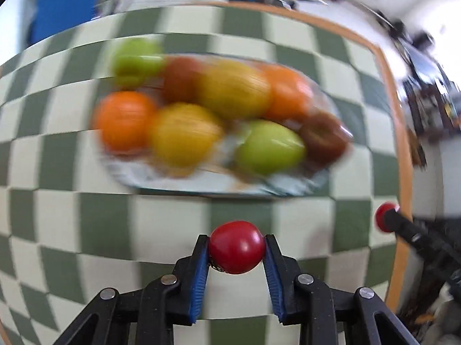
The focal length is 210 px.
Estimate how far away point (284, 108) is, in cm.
19.3
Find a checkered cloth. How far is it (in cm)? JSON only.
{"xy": [64, 233], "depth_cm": 18.8}
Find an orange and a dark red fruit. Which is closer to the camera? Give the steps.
Orange: at (124, 118), depth ≈ 15.5 cm
Dark red fruit: at (236, 243), depth ≈ 10.7 cm
Depths: 10.7 < 15.5
Closer to the camera: dark red fruit
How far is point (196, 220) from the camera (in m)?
0.22
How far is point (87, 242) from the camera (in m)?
0.19
